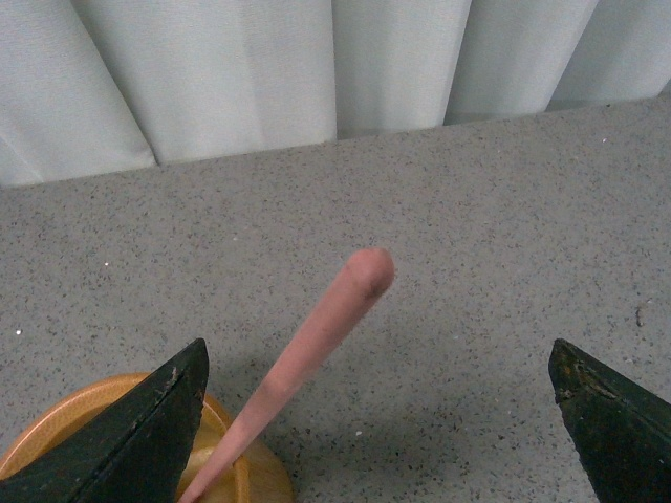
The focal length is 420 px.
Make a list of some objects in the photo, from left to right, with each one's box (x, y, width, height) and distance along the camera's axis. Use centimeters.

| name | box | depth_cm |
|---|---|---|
| gray curtain | [0, 0, 671, 184] | 29.7 |
| pink stick | [178, 248, 216, 255] | 6.6 |

